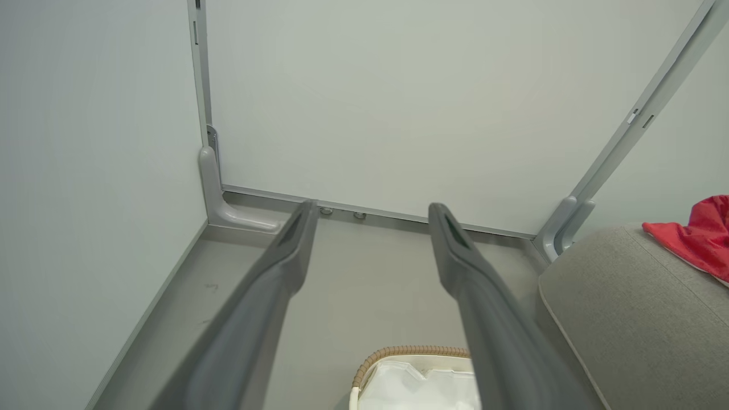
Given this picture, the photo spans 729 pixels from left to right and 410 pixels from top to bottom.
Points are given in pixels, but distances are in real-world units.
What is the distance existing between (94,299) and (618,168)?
1.106 metres

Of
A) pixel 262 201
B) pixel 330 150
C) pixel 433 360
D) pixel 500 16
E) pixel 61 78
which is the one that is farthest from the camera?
pixel 262 201

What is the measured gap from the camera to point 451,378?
43.1cm

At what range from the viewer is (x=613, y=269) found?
46.7cm

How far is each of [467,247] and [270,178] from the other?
68.3cm

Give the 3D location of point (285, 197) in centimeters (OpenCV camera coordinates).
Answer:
(-21.5, 0.8, 74.1)

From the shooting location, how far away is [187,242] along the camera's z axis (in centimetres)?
52.4

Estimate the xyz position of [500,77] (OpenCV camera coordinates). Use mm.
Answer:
(288, -249, 583)

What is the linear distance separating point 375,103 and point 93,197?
49.4 cm

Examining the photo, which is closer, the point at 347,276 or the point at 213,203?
the point at 213,203

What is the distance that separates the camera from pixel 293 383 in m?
0.462

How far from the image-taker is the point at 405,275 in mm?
713

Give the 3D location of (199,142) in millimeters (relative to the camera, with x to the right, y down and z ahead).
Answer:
(-308, -96, 507)

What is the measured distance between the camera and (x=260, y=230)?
0.625m

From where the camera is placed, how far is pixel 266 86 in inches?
22.67

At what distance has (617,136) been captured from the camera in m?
0.673

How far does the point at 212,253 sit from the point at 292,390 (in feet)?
1.164

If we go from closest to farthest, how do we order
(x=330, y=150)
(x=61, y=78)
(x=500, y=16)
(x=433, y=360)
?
(x=61, y=78)
(x=433, y=360)
(x=500, y=16)
(x=330, y=150)

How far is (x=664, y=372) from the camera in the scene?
14.16 inches

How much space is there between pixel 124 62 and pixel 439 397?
0.625m

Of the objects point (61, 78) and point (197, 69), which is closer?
point (61, 78)

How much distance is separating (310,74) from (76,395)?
23.56 inches

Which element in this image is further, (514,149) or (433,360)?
(514,149)
